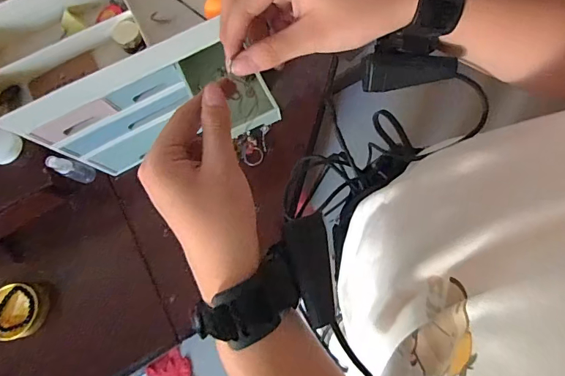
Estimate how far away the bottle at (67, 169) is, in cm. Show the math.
Edges: (45, 158), (95, 179)
Actual span ≈ 9.1 cm
Span in pixels = sqrt((95 - 45)^2 + (179 - 158)^2) = 54 px
Focal length ≈ 410 px
Depth = focal length * actual span / span in pixels = 410 * 9.1 / 54 = 69.1 cm
